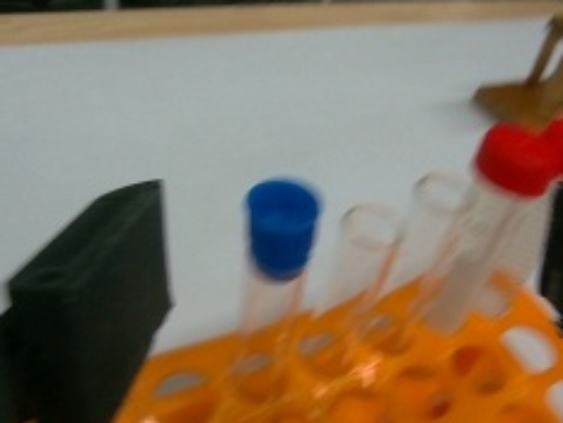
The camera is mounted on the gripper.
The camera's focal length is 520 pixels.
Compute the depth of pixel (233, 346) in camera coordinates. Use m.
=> 0.163 metres from the camera.
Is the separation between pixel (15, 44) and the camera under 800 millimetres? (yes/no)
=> yes
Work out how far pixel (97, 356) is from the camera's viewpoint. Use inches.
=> The depth is 2.8 inches.
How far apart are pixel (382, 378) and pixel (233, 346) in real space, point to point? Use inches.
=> Around 1.8 inches.
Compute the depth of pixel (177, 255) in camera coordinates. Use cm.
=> That's 24.9 centimetres.
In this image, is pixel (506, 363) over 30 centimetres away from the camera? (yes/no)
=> no
